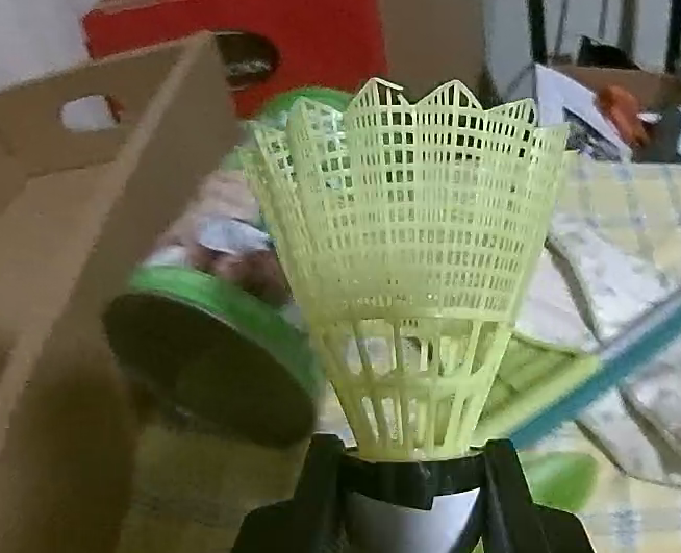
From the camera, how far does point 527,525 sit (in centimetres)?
8.9

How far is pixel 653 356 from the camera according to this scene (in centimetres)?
26.6

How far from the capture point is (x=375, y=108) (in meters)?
0.099

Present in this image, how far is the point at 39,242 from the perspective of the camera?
44.0 cm

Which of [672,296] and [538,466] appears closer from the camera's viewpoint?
[538,466]

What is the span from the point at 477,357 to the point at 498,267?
1.6cm

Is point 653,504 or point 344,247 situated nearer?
point 344,247

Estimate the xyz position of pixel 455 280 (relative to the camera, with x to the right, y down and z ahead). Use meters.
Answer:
(0.018, 0.001, 0.101)

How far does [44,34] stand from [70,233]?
226 mm

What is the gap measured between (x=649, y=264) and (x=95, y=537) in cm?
30.4

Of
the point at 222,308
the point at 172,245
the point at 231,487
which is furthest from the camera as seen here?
the point at 231,487

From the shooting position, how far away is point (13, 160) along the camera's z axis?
1.643 feet

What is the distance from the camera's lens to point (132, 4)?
63.4cm

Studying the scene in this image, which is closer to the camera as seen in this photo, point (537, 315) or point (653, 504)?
point (653, 504)

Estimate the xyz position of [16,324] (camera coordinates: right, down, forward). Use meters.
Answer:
(-0.211, 0.030, 0.377)

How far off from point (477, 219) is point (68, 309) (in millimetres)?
195

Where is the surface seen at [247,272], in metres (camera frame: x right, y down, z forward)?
(-0.034, -0.002, 0.234)

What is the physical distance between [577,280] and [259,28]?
45.2 centimetres

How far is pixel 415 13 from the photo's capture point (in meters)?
0.675

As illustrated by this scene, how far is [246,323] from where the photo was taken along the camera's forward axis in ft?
0.732

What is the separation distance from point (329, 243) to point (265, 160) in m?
0.018

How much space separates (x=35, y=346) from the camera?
22.3 centimetres

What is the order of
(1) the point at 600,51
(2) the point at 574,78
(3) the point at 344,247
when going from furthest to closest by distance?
(1) the point at 600,51 → (2) the point at 574,78 → (3) the point at 344,247
